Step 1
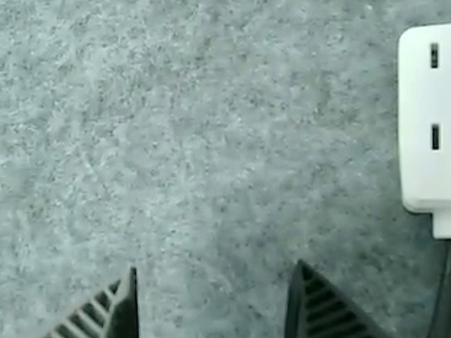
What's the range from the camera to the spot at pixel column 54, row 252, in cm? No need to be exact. Approx. 18 centimetres.
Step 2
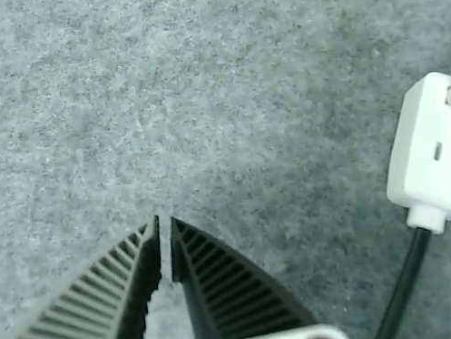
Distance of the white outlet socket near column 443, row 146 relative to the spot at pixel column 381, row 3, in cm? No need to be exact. Approx. 8 centimetres.
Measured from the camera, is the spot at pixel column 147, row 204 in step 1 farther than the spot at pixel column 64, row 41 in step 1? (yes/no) No.
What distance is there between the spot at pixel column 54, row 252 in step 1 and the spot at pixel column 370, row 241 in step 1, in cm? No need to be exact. Approx. 10 centimetres.
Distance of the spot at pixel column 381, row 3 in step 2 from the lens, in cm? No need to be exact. Approx. 18 centimetres.
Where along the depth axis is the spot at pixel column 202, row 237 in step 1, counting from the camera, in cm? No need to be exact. Approx. 17 centimetres.
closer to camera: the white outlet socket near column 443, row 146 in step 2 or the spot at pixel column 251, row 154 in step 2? The white outlet socket near column 443, row 146 in step 2.
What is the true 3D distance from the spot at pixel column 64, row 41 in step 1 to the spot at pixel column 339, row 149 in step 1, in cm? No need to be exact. Approx. 11 centimetres.
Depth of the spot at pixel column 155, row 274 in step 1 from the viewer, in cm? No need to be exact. Approx. 17 centimetres.
